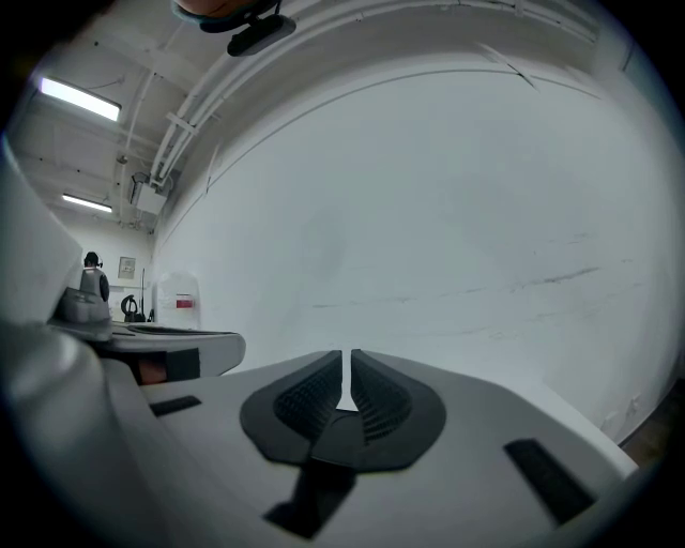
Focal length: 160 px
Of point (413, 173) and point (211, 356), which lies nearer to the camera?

point (211, 356)

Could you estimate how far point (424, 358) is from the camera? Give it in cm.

37.9

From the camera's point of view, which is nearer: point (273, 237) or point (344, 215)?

point (344, 215)

